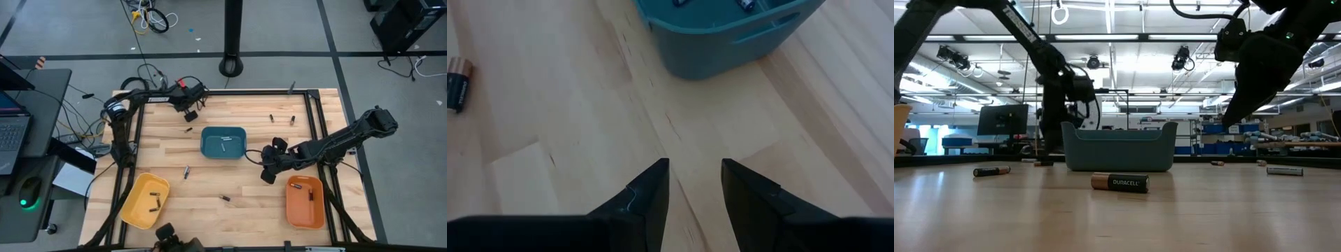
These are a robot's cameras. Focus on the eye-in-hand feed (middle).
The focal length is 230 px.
The remaining forward travel before the fingers are even with the loose copper-topped battery near (457,83) is ten centimetres.
The TCP must translate sideways to align with the loose copper-topped battery near (457,83), by twenty centimetres left.
